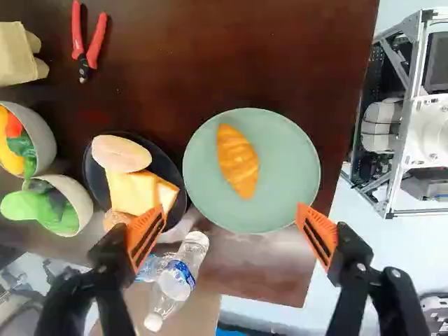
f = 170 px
<question>To place the dark plate near (x=179, y=207) at the round green plate near (x=290, y=169), which direction across the image would it travel, left or right?
Options: left | right</question>
<answer>right</answer>
<question>I'm curious, is the croissant narrower than 50 millimeters?
Options: Yes | No</question>
<answer>No</answer>
<question>Where the round green plate near (x=290, y=169) currently is, that's where the croissant near (x=237, y=162) should go; what's the move in the camera's left/right, up/down and forward/back directions?
Options: 97 millimeters right, 10 millimeters down, 31 millimeters forward | 97 millimeters left, 10 millimeters down, 31 millimeters forward</question>
<answer>97 millimeters right, 10 millimeters down, 31 millimeters forward</answer>
